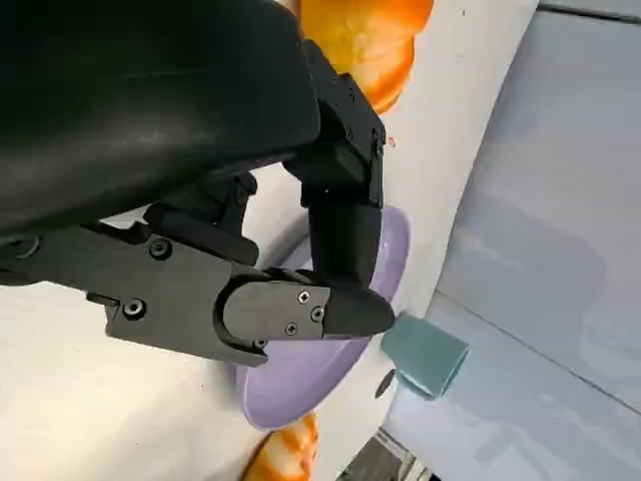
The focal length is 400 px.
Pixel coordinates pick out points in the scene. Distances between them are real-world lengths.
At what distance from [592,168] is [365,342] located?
1.056 feet

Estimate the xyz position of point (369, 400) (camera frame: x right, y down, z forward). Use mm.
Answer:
(70, 258, 640)

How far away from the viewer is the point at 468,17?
31.9cm

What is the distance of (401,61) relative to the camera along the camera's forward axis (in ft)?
0.652

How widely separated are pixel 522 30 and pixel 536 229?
0.237m

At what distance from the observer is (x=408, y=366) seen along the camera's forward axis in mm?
516

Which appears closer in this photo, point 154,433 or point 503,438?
point 154,433

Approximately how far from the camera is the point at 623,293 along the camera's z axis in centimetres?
45.6

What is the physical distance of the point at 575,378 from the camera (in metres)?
0.522

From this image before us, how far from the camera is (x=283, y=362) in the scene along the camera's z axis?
33.1 centimetres

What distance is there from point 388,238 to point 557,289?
29.5cm

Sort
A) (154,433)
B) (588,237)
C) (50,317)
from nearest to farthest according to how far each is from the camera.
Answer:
(50,317) < (154,433) < (588,237)

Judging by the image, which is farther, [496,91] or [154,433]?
[496,91]

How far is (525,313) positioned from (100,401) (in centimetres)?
52.7

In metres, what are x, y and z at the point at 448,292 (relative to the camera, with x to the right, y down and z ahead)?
(0.194, 0.080, 0.628)

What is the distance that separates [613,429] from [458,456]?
27.9 centimetres

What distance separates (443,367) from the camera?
0.486m

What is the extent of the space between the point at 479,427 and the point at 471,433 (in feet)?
0.080

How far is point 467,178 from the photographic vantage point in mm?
532

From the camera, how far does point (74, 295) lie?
0.513ft

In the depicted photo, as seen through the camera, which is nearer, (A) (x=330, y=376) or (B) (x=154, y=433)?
(B) (x=154, y=433)

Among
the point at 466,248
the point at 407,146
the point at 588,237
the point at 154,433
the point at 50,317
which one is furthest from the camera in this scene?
the point at 466,248

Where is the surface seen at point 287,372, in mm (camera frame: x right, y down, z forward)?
(-33, 114, 344)
